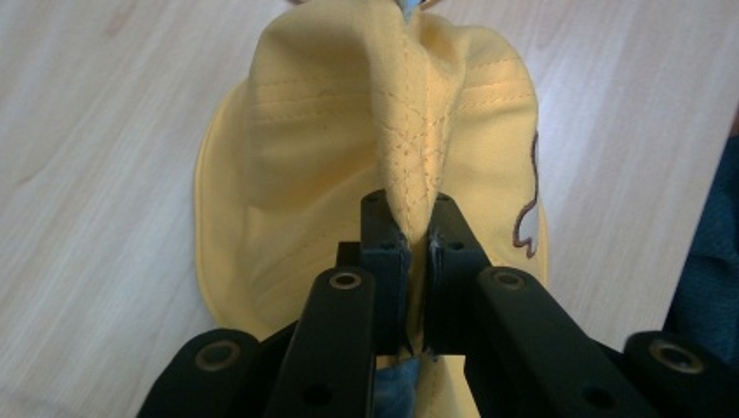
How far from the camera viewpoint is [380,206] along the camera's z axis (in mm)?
103

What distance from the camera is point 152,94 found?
8.15 inches

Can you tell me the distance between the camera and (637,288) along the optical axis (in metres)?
0.212

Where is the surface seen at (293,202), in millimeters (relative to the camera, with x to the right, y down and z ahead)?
(-33, -3, 162)

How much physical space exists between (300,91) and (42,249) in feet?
0.558

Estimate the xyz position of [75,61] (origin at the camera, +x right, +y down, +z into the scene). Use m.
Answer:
(-0.161, -0.081, 0.206)

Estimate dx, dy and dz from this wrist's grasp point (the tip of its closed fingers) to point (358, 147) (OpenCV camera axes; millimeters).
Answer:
(-14, -30, 26)

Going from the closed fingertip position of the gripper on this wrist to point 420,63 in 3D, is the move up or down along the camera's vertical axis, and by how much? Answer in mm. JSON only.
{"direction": "up", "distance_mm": 44}

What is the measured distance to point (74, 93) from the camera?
8.04 inches

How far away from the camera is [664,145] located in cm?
22.0

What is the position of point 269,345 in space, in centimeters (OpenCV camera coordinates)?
(-1.7, 2.4, 6.5)

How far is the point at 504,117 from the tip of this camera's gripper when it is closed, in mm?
67

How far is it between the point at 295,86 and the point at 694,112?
0.777 ft

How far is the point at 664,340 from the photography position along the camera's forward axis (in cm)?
6.0

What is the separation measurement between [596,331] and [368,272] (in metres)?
0.187

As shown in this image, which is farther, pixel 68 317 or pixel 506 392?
pixel 68 317

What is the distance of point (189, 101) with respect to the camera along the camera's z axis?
0.208m

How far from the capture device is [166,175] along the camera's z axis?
20.4 centimetres

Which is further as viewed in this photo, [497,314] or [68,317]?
[68,317]

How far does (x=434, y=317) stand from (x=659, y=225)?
0.204m

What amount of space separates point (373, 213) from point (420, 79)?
1.39 inches

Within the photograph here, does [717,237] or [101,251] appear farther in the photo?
[717,237]

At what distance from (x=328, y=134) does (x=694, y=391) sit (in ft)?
0.397

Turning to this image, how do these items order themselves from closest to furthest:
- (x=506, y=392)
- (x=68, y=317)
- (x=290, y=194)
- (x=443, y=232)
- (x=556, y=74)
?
(x=506, y=392), (x=443, y=232), (x=290, y=194), (x=68, y=317), (x=556, y=74)

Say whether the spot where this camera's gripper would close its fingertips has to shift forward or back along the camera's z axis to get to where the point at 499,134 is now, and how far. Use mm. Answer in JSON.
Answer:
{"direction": "forward", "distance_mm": 31}

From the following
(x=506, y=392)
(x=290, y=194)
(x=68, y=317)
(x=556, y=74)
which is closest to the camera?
(x=506, y=392)

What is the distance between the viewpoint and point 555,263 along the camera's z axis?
8.24 inches
